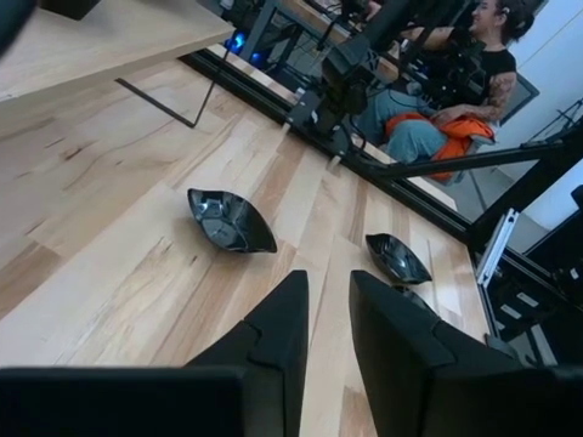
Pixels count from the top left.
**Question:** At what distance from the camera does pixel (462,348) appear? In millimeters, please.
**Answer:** 63 mm.

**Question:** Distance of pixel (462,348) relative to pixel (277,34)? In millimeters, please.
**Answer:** 2876 mm.

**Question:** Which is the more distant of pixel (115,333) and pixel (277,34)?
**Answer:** Pixel (277,34).

